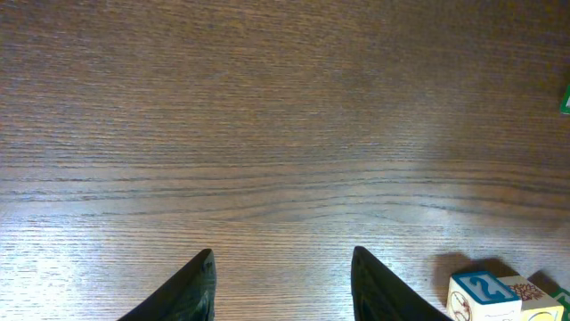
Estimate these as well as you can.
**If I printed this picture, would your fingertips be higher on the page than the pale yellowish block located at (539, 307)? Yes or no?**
Yes.

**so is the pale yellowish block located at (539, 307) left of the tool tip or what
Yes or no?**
No.

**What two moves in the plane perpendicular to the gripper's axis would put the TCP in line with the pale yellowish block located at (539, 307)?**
170 millimeters right, 99 millimeters down.

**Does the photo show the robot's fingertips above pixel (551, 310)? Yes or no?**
Yes.

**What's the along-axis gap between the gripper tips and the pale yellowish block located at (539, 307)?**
59 millimeters.

